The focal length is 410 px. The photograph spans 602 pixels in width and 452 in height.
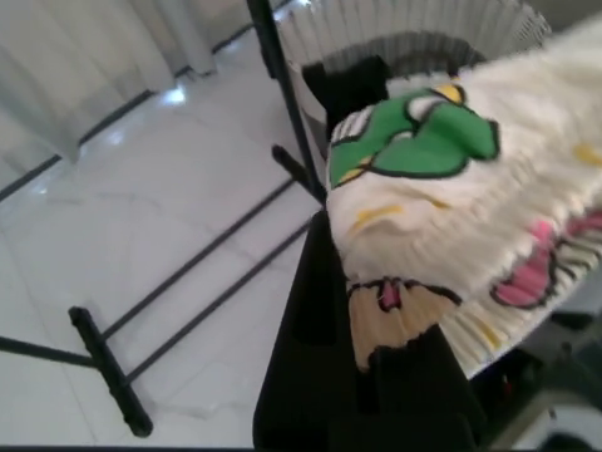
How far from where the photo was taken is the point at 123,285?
113.3 centimetres

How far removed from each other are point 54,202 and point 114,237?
283 millimetres

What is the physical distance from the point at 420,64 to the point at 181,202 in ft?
2.53

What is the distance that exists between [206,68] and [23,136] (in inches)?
24.40

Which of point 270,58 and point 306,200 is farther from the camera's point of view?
point 306,200

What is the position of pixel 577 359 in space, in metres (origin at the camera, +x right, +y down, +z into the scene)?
(0.302, 0.146, 0.433)

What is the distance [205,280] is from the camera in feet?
3.59

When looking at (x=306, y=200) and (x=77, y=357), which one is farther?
(x=306, y=200)

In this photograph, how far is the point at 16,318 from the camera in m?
1.15

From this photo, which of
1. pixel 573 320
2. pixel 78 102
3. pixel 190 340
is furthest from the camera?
pixel 78 102

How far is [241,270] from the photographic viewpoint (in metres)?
1.09

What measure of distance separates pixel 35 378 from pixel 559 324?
3.969ft

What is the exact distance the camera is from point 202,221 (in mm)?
1183

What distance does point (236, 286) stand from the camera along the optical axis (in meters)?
1.07

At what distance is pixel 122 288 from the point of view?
1130mm

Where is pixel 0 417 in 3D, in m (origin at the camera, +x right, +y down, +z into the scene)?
(-0.752, 0.480, 1.020)

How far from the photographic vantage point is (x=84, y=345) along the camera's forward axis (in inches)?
40.56

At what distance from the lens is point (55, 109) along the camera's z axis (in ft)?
4.22

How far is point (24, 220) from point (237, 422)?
3.116 feet

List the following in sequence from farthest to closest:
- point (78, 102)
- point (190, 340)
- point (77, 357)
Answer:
point (78, 102)
point (190, 340)
point (77, 357)

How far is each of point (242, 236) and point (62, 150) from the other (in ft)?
2.27

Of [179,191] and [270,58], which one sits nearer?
[270,58]

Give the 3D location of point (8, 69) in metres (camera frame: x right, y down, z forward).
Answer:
(-0.817, -0.437, 1.142)
